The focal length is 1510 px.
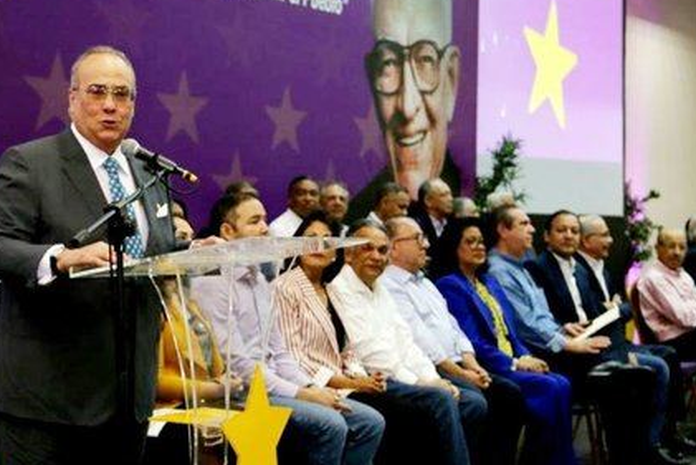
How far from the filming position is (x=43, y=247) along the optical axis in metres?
2.97

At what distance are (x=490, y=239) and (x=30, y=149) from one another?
177 inches

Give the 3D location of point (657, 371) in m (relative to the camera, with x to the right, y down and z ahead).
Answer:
(1.52, 0.68, 7.45)

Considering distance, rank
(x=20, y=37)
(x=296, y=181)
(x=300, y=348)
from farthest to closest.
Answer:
(x=296, y=181), (x=20, y=37), (x=300, y=348)

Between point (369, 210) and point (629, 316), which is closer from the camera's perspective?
point (629, 316)

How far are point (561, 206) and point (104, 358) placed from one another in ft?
29.2

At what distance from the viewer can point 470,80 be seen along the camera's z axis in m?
10.4

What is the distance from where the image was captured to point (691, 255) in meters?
9.87

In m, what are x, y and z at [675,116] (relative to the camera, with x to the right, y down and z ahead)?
(3.21, -1.13, 14.94)

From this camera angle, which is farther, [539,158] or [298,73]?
[539,158]

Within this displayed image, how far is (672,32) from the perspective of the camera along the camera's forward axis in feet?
48.4

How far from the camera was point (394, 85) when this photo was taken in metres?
9.65

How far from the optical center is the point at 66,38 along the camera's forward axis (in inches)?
278

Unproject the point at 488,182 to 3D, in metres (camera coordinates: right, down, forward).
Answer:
(0.96, -0.34, 10.41)

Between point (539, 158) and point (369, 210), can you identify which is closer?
point (369, 210)

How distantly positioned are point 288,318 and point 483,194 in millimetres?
5123

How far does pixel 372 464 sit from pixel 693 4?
34.7 ft

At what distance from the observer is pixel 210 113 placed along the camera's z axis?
8.01 m

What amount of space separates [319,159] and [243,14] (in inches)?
42.6

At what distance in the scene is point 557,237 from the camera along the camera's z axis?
7359 mm

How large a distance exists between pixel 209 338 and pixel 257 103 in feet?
16.8

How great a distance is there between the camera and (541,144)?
1142 centimetres

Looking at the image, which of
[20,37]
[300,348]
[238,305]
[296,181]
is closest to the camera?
[238,305]
